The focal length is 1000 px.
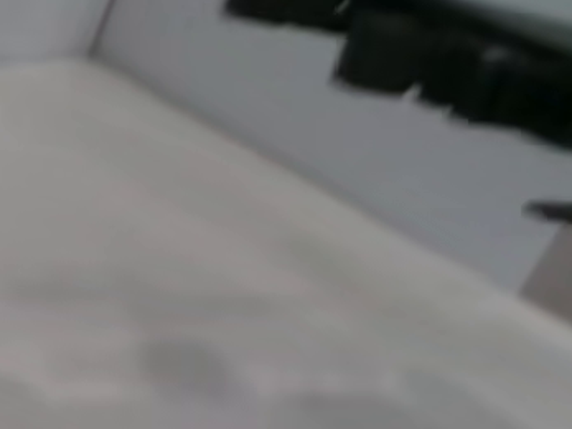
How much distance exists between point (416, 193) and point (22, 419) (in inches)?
17.23

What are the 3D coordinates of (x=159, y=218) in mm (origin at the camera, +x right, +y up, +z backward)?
(-72, -2, -563)

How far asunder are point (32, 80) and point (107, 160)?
10.1cm

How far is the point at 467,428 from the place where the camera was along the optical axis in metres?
0.510

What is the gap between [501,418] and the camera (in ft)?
1.771

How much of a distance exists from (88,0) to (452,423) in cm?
40.9

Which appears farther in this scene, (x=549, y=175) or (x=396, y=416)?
(x=549, y=175)

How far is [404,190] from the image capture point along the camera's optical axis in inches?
28.97

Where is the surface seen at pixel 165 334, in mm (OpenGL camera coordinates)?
(-54, -54, -450)

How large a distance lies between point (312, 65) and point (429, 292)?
0.189m

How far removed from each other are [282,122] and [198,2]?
4.20 inches

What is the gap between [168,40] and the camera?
75.3 cm

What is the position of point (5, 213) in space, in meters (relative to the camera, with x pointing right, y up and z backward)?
(-0.135, 0.000, -0.480)

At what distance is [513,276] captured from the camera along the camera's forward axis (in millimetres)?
730

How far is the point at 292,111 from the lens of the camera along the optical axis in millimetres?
743

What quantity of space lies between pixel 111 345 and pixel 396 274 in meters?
0.283

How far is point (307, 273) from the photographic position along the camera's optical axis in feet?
1.946

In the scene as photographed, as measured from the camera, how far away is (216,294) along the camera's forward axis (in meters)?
0.511

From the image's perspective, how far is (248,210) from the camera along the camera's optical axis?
640 millimetres

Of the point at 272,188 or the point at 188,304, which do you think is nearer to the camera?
the point at 188,304

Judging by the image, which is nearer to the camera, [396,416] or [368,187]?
[396,416]

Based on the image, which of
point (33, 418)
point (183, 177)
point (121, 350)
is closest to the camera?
point (33, 418)

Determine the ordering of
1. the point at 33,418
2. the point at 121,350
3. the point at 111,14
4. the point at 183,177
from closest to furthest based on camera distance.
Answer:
the point at 33,418, the point at 121,350, the point at 183,177, the point at 111,14
